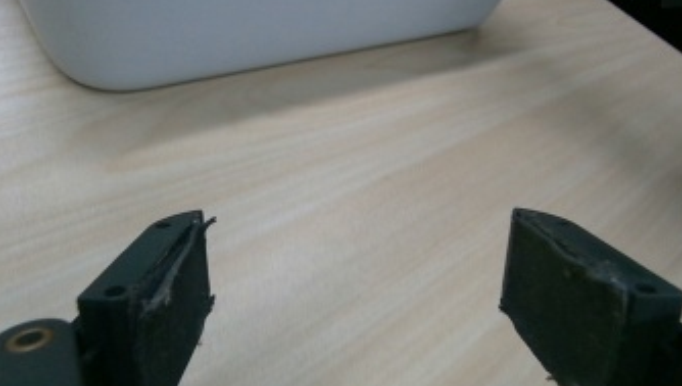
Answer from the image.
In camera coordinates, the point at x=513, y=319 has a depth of 9.7 cm.
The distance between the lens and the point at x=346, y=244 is 18.6 cm.
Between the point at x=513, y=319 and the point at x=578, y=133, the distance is 24.9 cm.
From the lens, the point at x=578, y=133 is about 30.4 cm away.
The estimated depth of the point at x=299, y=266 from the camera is 17.3 cm.
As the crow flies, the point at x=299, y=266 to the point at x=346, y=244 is 2.4 cm.
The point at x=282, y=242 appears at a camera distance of 17.7 cm.
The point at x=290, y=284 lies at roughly 16.7 cm from the camera.
